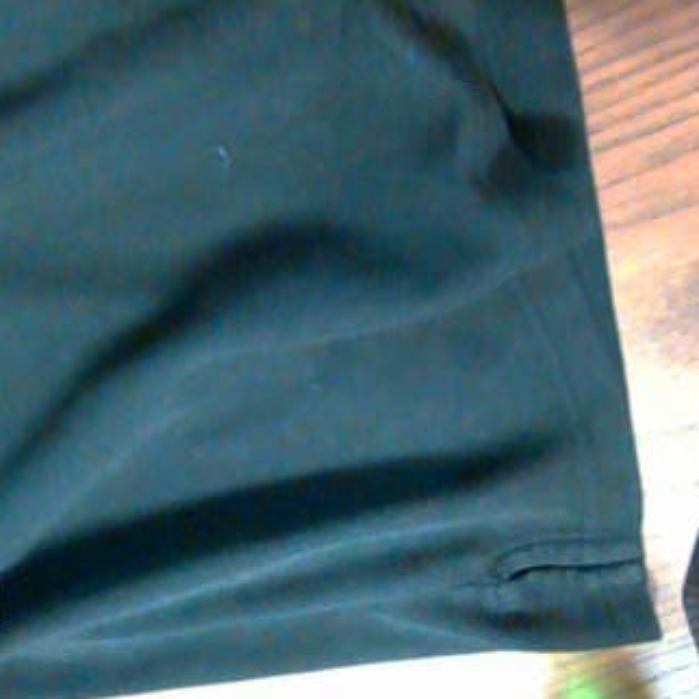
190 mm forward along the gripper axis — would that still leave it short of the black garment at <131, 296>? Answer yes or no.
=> No
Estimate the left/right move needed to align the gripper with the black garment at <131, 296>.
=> Left by 0.063 m
